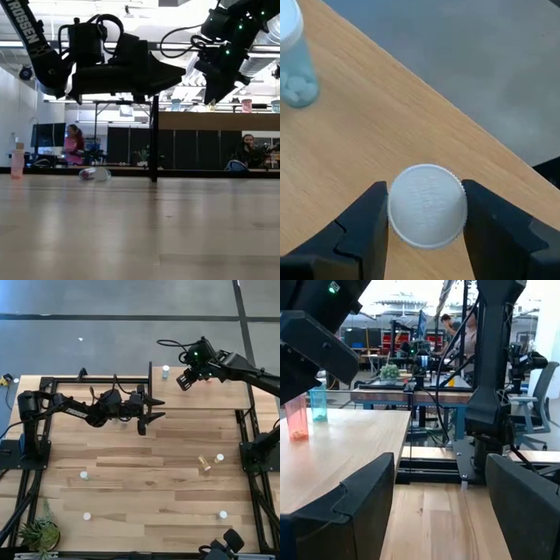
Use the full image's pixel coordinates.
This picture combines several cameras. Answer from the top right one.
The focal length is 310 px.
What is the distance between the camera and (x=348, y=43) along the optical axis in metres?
0.176

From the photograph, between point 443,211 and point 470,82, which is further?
point 470,82

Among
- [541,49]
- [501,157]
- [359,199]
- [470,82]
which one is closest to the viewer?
[359,199]

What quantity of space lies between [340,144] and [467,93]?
120.6 centimetres

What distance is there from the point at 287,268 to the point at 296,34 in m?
0.097

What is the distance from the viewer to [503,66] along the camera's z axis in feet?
4.573

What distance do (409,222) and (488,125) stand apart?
4.066ft

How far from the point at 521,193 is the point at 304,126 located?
122mm

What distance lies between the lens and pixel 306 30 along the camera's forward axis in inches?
6.85

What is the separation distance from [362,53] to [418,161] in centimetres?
7.1

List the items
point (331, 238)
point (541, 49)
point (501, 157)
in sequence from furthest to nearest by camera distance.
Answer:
point (541, 49) → point (501, 157) → point (331, 238)

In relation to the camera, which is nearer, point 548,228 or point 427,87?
point 548,228

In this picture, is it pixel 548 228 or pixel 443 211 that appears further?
pixel 443 211

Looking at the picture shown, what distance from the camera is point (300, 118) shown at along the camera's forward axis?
15.9 centimetres

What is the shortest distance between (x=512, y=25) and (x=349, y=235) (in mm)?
1576

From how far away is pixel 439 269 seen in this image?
0.149m

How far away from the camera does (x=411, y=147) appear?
0.538 ft

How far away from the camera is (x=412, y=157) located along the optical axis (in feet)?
0.534

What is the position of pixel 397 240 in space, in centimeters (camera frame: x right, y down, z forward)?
(-1.1, 5.0, 14.9)

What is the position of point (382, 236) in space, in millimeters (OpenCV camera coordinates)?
(-11, 27, 84)

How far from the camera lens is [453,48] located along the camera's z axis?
1.378 meters

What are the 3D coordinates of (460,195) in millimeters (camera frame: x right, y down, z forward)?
(13, 17, 96)

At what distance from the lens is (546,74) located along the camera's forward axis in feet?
4.649
